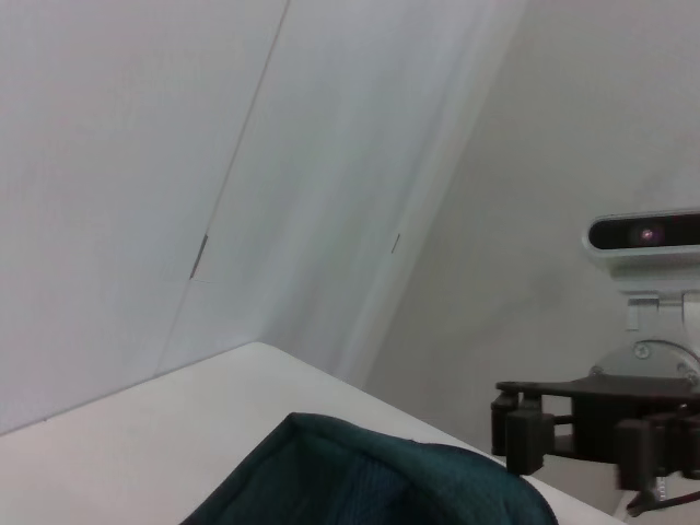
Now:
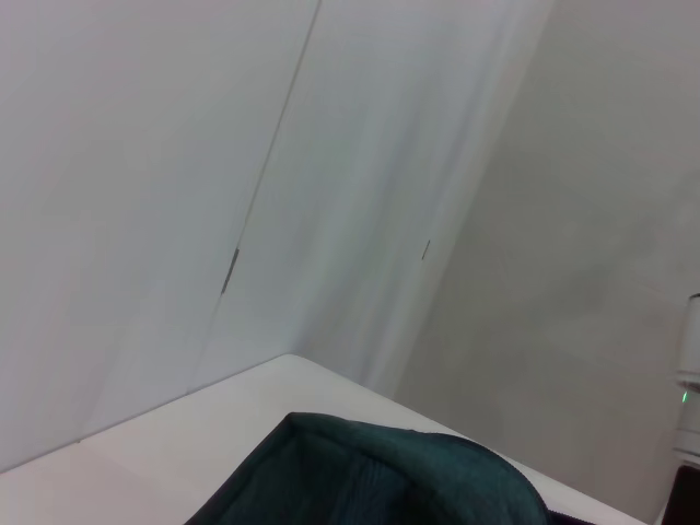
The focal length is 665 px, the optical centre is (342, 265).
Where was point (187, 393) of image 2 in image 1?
[154, 376]
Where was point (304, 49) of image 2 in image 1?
[275, 41]
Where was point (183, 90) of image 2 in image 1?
[152, 76]
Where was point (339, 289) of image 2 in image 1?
[308, 279]
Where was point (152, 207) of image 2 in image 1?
[121, 191]
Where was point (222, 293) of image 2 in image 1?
[190, 279]
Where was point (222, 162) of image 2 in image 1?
[191, 149]
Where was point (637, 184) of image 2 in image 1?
[602, 183]
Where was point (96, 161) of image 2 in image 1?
[65, 143]
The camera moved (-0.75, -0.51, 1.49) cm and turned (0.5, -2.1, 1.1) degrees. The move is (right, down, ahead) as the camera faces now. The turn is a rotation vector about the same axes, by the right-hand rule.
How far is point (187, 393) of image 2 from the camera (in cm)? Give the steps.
Same point in image 1: (154, 376)
Lens distortion: small
With the camera's turn undone = (154, 376) rotated by (-0.5, 2.1, -1.1) degrees = (182, 384)
Disparity in y = 384 - 393 = -9 px, too small to triangulate
Estimated depth ≈ 60.2 cm
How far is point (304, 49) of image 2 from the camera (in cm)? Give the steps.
Same point in image 1: (275, 41)
Lens distortion: small
With the camera's turn undone = (275, 41) rotated by (-0.5, 2.1, -1.1) degrees = (295, 49)
Disparity in x = 295 - 304 = -9 px, too small to triangulate
Estimated depth ≈ 53.5 cm
